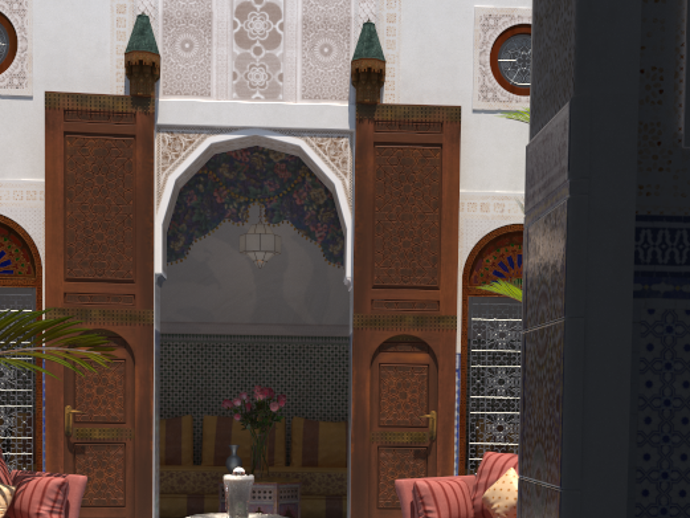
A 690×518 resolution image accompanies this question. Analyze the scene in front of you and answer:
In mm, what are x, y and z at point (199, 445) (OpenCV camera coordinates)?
(-1093, 1385, 8594)

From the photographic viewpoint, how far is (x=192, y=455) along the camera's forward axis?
8.39 m

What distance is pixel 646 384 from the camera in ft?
6.02

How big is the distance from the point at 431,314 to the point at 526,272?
181 inches

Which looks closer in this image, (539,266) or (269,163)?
(539,266)

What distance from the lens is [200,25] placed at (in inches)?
260

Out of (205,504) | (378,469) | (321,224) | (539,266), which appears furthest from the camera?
(205,504)

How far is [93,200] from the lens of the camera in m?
6.38

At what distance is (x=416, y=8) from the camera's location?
22.0 ft

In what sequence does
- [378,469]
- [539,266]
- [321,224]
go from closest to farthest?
[539,266] → [378,469] → [321,224]

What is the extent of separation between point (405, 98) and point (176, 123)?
1.26m

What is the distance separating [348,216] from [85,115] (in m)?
1.50

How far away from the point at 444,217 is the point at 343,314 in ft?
8.00

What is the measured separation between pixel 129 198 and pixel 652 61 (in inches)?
189

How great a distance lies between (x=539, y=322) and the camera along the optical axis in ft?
5.63

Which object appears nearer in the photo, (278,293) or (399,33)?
(399,33)

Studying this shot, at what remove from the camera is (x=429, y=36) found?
6680mm

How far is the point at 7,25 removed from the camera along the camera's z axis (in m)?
6.56

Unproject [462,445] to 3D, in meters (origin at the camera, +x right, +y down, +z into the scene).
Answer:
(0.66, 1.03, 6.41)

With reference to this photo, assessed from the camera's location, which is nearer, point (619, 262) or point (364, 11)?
point (619, 262)

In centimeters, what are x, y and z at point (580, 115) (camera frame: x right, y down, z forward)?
(31, -18, 158)

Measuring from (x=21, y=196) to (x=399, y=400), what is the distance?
232 centimetres

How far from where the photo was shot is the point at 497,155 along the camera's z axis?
6619 mm
